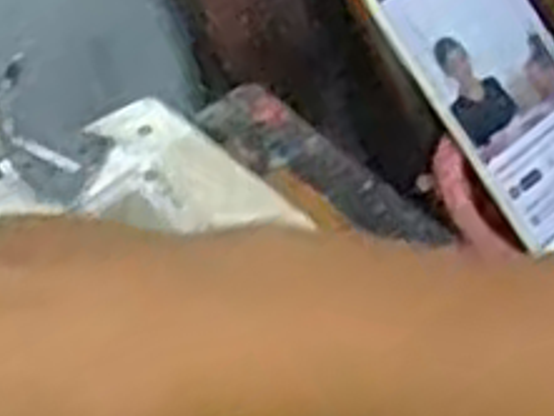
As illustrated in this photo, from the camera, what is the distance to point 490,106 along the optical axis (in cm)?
65.6

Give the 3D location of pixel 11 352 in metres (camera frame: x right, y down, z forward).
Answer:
(-0.060, 0.033, 0.341)

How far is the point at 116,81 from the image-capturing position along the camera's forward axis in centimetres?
75.7

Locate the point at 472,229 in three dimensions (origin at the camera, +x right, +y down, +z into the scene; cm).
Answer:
(8.6, 0.9, 64.1)

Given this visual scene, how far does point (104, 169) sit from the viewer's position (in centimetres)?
56.1

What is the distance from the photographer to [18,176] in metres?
0.557

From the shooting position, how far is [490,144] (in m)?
0.651

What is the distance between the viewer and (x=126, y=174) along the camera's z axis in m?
0.558

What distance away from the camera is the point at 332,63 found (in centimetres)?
71.2

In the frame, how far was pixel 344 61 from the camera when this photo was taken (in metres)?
0.718

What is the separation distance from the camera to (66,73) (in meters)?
0.748
